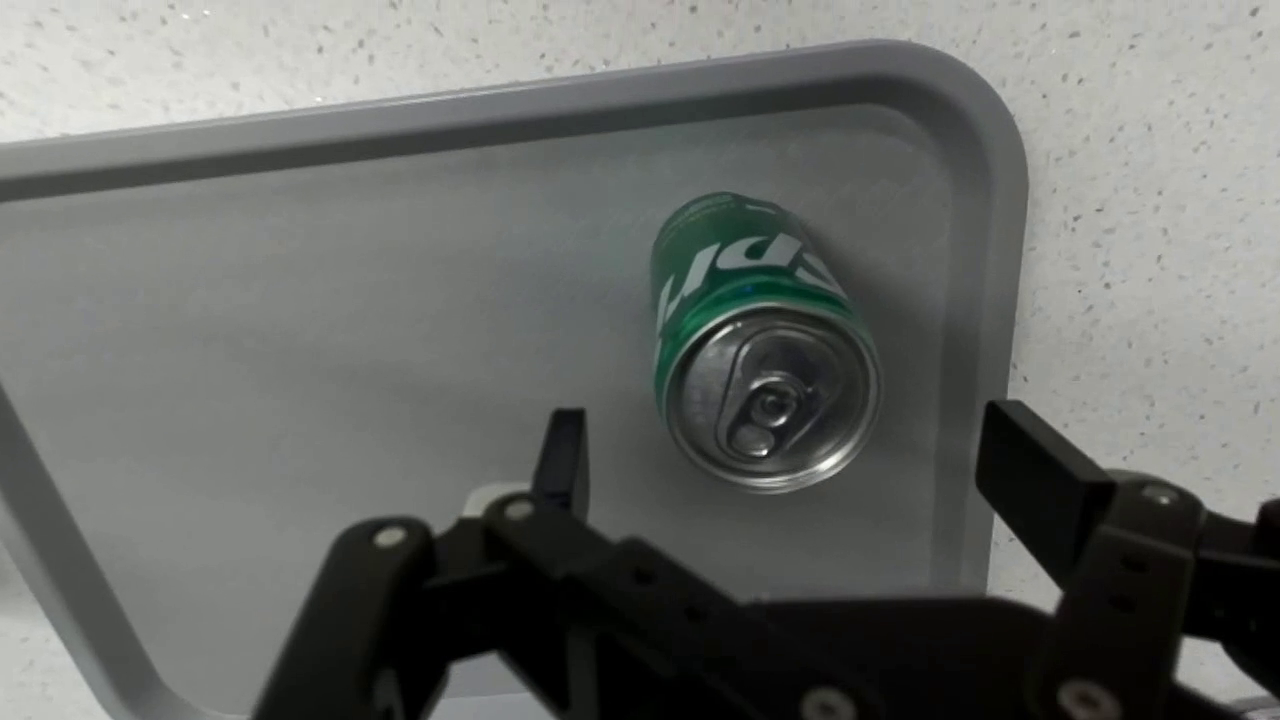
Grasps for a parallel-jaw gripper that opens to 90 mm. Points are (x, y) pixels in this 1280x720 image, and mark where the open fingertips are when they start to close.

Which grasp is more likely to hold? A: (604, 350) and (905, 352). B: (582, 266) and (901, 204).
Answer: A

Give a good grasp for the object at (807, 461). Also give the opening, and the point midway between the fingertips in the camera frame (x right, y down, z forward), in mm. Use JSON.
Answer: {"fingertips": [[623, 391], [889, 303]], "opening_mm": 78, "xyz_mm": [30, -1, 204]}

